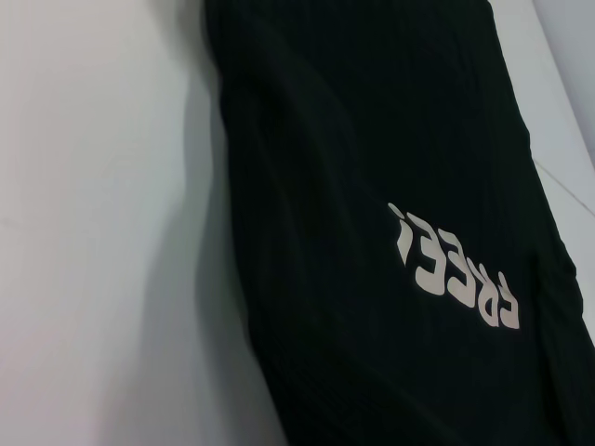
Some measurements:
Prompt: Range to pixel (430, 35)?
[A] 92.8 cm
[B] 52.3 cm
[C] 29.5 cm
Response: [B] 52.3 cm

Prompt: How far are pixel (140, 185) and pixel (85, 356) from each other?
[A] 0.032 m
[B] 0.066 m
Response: [B] 0.066 m

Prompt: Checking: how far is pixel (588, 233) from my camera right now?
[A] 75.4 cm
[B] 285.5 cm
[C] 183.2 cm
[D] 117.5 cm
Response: [A] 75.4 cm

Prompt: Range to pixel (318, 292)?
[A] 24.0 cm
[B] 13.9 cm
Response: [A] 24.0 cm

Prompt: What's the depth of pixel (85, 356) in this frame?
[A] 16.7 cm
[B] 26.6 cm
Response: [A] 16.7 cm

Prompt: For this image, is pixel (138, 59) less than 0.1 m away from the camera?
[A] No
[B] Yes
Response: [A] No

